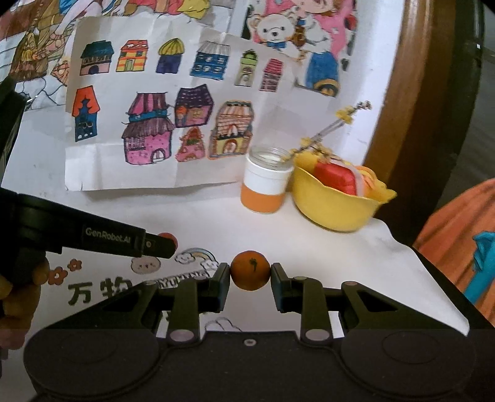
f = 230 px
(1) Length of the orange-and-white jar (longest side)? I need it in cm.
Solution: 11.6 cm
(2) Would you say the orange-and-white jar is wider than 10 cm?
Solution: no
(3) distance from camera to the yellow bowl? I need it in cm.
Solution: 36.5 cm
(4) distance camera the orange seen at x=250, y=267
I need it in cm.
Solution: 14.1 cm
